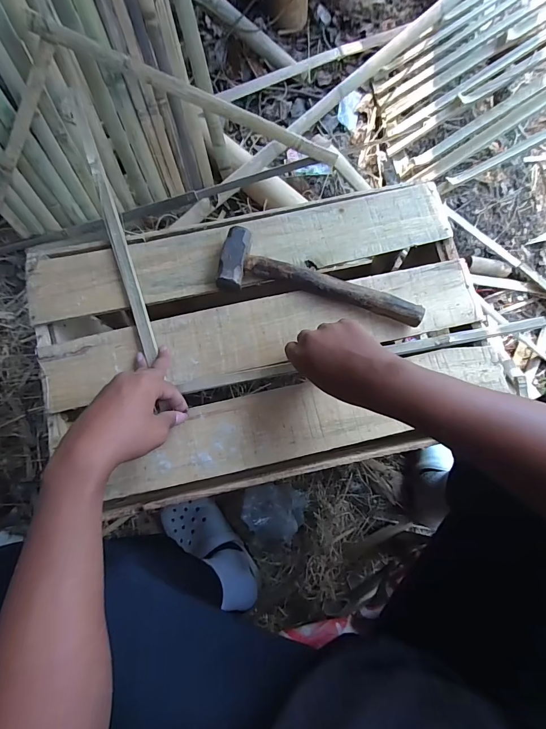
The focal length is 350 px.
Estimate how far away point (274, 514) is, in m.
0.651
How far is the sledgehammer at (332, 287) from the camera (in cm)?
46.2
